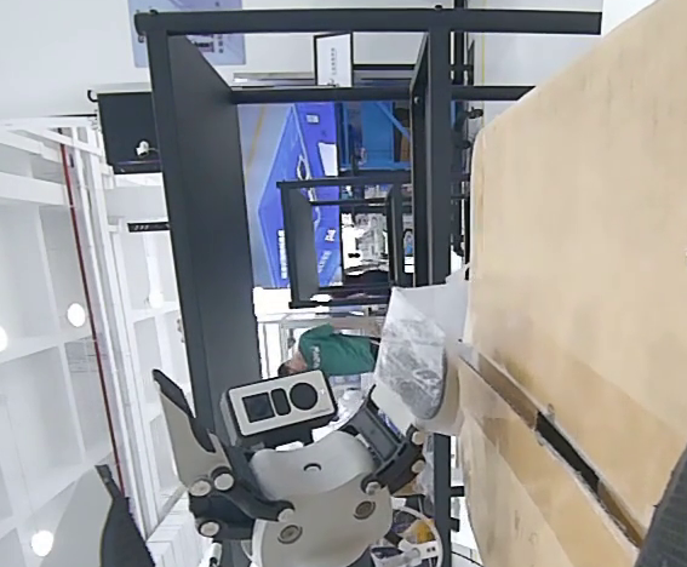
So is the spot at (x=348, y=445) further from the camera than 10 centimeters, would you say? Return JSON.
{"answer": true}
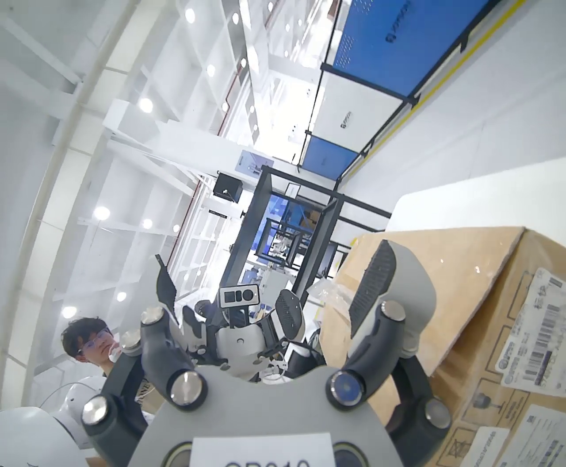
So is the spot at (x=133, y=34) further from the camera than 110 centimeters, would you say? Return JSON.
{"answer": true}
